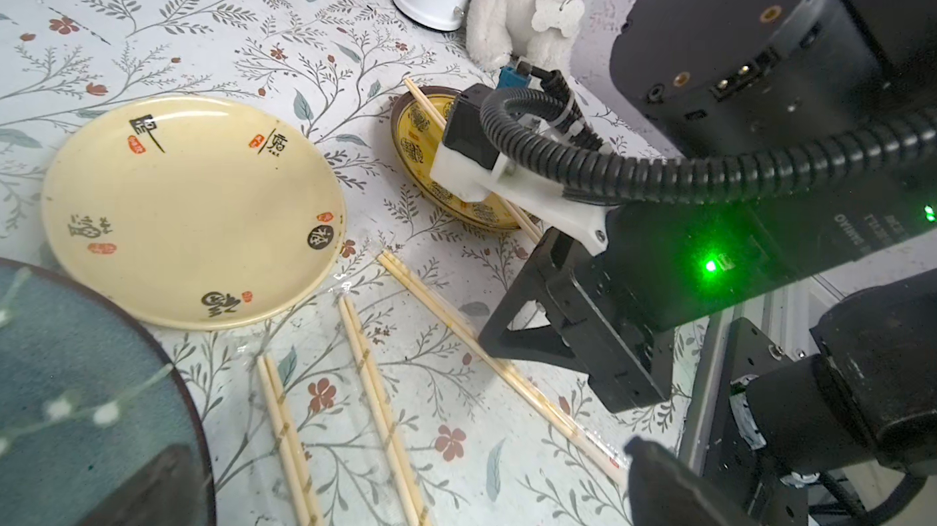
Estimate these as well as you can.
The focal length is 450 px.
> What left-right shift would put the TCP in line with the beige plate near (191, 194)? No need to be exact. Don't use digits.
left thirteen centimetres
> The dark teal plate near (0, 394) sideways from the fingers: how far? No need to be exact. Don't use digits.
left fifteen centimetres
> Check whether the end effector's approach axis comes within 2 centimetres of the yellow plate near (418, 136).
no
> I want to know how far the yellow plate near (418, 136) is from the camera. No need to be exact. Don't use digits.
thirty-eight centimetres
